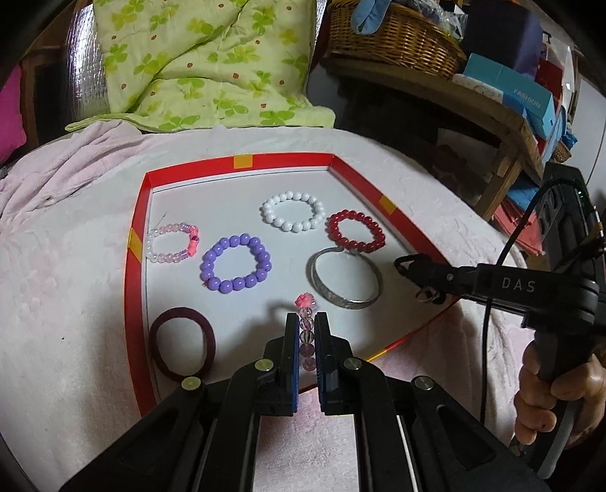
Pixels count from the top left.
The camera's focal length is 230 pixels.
How far is pixel (353,73) from where the picture was taken? (in mm) Digits only.
606

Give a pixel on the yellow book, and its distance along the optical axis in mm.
can't see any yellow book

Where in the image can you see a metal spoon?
not visible

